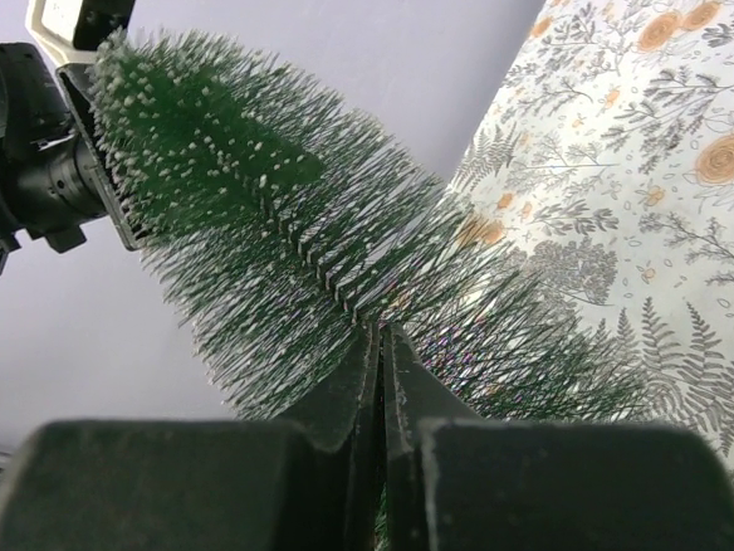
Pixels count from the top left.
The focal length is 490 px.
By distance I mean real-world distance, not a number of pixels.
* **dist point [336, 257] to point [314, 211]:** 1.7 centimetres
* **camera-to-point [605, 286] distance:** 37.6 centimetres
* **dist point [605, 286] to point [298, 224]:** 30.2 centimetres
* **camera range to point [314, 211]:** 15.9 centimetres
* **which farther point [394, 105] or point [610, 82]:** point [394, 105]
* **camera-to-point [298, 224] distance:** 15.7 centimetres
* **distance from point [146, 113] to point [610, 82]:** 45.9 centimetres
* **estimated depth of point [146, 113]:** 16.2 centimetres
